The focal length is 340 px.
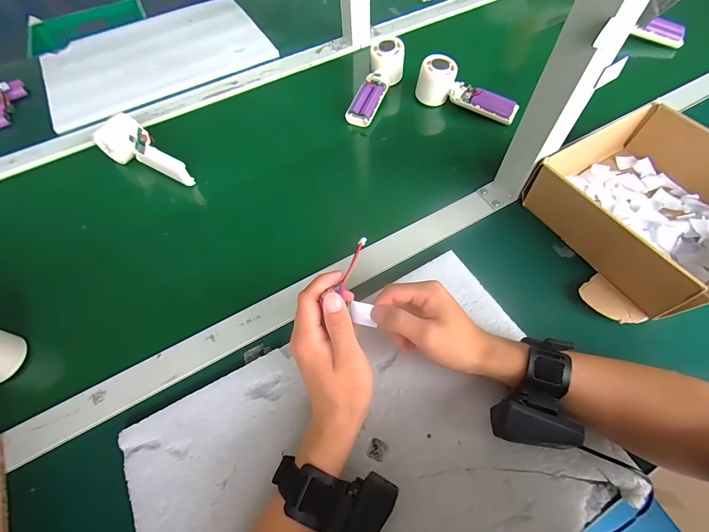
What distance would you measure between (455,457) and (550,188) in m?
0.314

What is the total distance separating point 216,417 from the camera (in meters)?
0.333

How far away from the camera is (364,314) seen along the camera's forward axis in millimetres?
316

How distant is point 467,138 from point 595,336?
1.161 ft

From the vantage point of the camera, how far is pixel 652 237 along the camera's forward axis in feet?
1.318

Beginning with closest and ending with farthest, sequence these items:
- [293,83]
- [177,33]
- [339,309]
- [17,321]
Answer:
[339,309] → [17,321] → [293,83] → [177,33]

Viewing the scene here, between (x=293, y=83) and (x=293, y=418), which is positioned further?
(x=293, y=83)

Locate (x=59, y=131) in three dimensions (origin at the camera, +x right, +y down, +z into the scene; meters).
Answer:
(-0.492, -0.224, 0.565)

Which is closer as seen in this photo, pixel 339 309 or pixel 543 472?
pixel 339 309

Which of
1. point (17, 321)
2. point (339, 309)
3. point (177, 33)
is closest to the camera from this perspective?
point (339, 309)

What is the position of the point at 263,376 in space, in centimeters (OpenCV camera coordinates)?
(-9.4, 11.4, 35.0)

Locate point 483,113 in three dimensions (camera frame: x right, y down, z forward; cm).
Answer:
(20.4, -24.2, 53.6)

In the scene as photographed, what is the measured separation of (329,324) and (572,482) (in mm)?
258

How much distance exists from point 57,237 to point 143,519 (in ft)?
1.532

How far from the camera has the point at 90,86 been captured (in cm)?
62.0

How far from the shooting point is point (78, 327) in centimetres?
54.3

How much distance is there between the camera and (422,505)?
29.5cm

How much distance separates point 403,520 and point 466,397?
11.9cm

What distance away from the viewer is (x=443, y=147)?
0.592 meters

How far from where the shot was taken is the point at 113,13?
59.23 inches

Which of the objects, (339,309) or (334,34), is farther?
(334,34)

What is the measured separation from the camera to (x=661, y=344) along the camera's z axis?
0.362m

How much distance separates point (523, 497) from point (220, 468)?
0.270m
